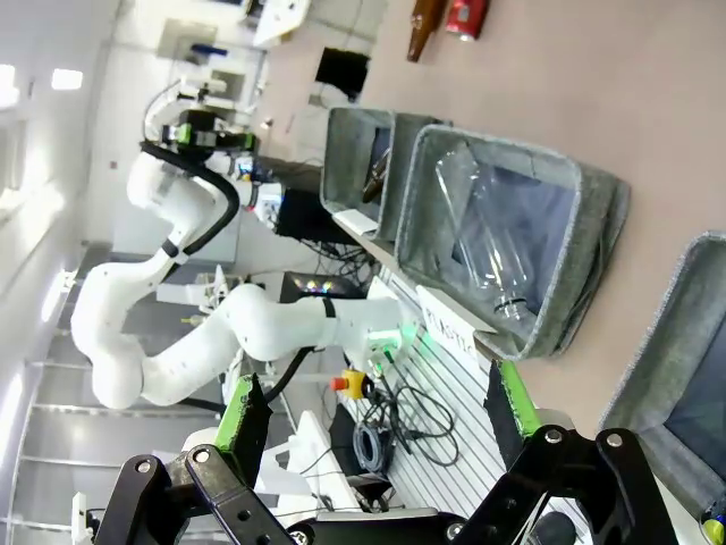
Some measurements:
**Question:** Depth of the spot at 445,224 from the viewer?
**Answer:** 623 mm

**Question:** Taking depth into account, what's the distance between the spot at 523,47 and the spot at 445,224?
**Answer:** 300 mm

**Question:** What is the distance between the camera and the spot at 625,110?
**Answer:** 374 mm

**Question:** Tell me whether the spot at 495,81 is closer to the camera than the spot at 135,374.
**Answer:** yes

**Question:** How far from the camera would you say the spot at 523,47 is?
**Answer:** 507 mm

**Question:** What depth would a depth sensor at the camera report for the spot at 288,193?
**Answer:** 1836 mm

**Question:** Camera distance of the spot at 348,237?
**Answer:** 2024 mm

